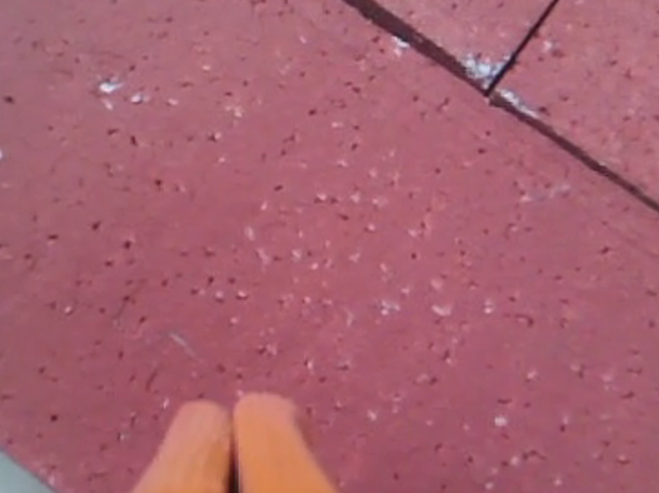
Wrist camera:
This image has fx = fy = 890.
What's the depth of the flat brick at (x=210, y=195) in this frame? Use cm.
18.5 cm

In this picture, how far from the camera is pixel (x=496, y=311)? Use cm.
19.0 cm

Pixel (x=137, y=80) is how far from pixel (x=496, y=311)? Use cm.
8.9 cm

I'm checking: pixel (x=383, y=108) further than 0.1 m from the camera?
yes

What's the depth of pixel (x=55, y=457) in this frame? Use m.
0.171 m

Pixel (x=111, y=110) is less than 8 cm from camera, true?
no

